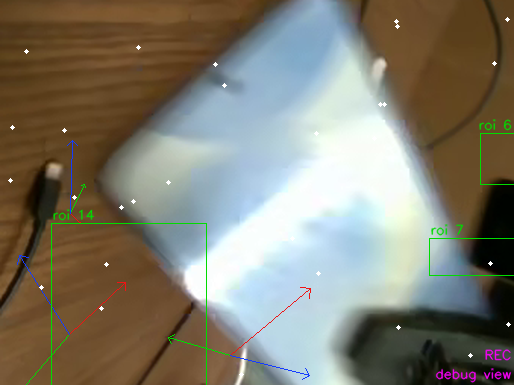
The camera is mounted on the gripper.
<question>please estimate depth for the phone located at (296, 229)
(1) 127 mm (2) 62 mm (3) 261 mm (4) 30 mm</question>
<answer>(1)</answer>
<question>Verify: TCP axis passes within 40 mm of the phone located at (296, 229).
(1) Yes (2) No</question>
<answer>(1)</answer>
